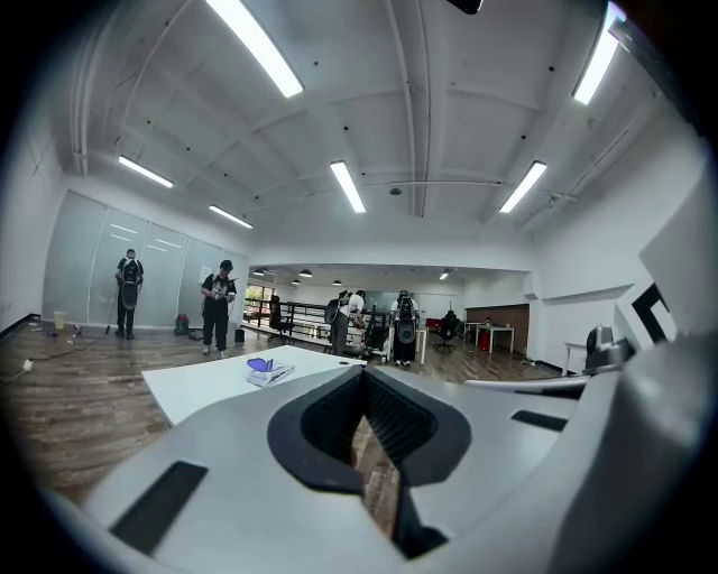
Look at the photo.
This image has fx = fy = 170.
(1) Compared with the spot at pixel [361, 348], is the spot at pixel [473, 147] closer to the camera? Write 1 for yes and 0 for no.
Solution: 1
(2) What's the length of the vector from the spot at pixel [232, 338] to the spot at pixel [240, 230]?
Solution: Straight line: 3.16 m.
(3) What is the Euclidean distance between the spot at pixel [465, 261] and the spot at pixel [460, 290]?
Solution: Just about 2.01 m.
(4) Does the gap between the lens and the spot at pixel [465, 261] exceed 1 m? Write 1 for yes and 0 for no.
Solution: 1
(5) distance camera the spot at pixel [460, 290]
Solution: About 4.88 m.
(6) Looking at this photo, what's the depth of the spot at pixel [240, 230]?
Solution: Somewhere near 4.39 m.
